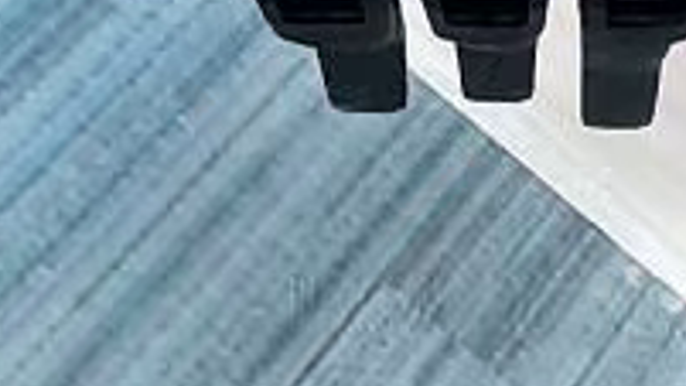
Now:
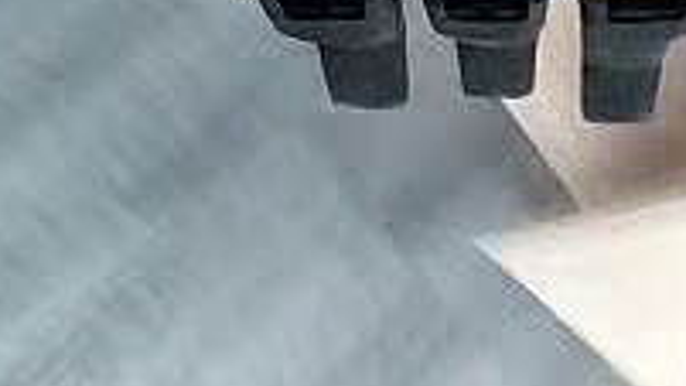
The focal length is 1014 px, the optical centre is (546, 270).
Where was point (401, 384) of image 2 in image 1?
out of view
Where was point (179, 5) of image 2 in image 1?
[253, 189]
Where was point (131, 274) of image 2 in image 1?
out of view
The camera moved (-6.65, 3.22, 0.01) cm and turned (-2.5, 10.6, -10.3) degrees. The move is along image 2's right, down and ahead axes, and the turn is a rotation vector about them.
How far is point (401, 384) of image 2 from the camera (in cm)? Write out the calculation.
In image 1: out of view, so can't triangulate
Depth ≈ 61.3 cm
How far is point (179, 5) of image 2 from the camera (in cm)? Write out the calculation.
In image 1: (253, 189)
Lens distortion: small
Without the rotation = (253, 189) rotated by (2.5, -10.6, 10.3) degrees = (60, 64)
Disparity in x = 60 - 179 = -119 px
Pixels from centre = 60 - 546 = -486 px
Depth = (focal length × move right - pixels from centre × move ahead) / disparity = (1014 × (-6.65) - (-486) × 0.01) / (-119) = (-6743.1 - (-4.86)) / (-119) = -6738.24 / (-119) = 56.6 cm
